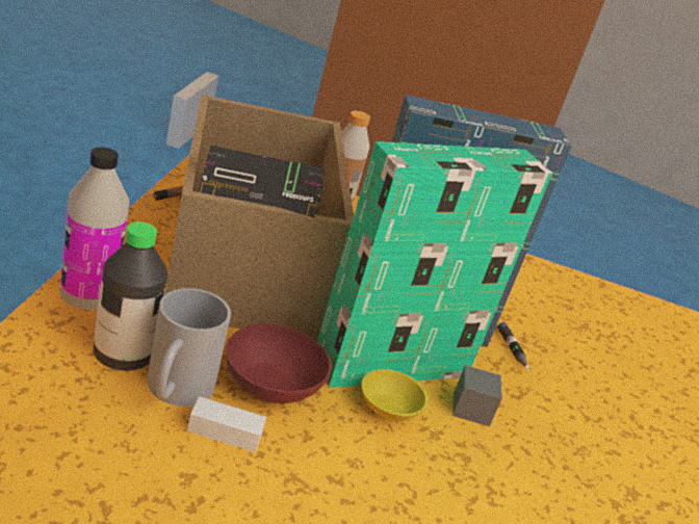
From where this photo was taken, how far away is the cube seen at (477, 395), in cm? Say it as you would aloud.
one hundred two centimetres
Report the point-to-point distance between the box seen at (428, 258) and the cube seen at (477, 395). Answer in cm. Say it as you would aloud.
eighteen centimetres
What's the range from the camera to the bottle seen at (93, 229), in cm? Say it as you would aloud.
ninety-eight centimetres
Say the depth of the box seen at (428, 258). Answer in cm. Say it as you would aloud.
ninety-seven centimetres
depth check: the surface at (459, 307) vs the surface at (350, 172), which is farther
the surface at (350, 172)
